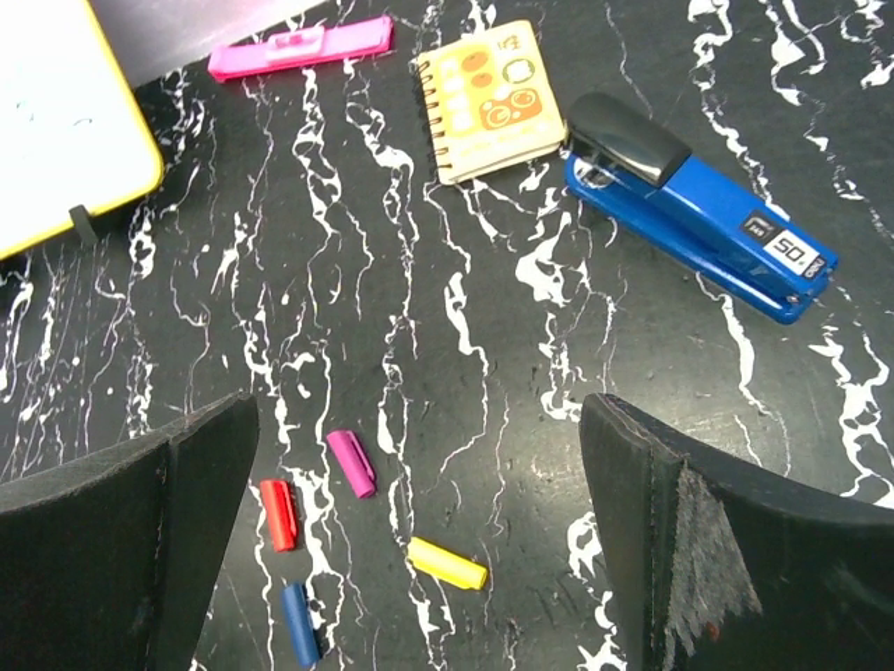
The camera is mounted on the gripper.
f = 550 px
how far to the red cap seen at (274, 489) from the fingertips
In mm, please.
~212 millimetres.
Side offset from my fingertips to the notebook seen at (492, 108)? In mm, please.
41 millimetres right.
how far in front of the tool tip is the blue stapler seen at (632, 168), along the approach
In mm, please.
~149 millimetres.
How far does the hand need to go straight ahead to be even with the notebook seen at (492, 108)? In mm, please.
~256 millimetres.
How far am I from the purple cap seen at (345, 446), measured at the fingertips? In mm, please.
~182 millimetres.
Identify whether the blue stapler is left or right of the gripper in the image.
Right.
